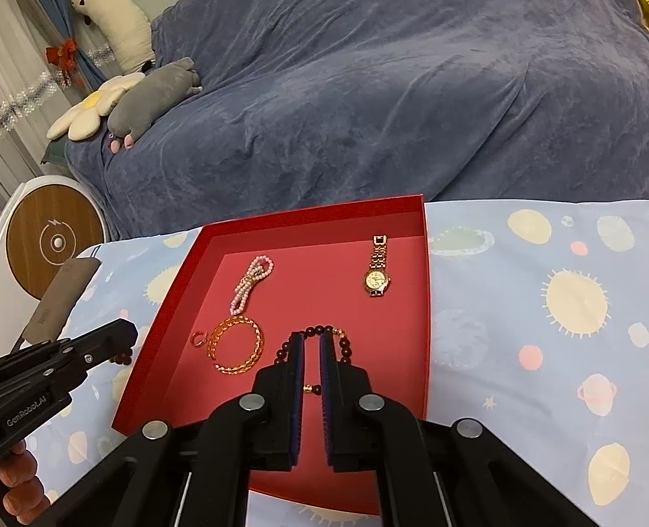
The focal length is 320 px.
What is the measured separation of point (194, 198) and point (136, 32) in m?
1.208

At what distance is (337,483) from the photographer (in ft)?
0.582

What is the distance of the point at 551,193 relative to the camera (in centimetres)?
59.3

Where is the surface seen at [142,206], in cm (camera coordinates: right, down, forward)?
(-65.7, -20.7, 99.8)

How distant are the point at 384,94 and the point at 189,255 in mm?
551

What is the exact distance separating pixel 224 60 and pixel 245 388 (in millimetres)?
1296

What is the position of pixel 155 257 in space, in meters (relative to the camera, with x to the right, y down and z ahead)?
(-0.248, -0.009, 0.417)

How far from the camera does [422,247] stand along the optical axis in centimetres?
28.5

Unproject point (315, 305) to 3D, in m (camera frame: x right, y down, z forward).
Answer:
(-0.008, 0.038, 0.283)

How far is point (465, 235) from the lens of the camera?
281mm

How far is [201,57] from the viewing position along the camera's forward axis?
110.6cm

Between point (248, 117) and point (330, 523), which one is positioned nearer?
point (330, 523)

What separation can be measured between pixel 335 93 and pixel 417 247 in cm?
53.9

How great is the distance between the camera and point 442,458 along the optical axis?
6.5 cm

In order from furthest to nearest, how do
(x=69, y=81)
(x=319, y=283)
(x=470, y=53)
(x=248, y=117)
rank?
(x=69, y=81), (x=248, y=117), (x=470, y=53), (x=319, y=283)

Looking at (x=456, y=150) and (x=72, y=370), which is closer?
(x=72, y=370)

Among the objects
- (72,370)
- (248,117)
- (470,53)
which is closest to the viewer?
(72,370)

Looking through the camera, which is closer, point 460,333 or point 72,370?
point 72,370

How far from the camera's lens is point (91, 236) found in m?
1.004

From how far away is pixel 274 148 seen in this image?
76.1cm

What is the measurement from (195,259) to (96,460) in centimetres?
26.2

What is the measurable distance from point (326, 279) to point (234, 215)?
0.727 m

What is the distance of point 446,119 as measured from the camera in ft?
1.970
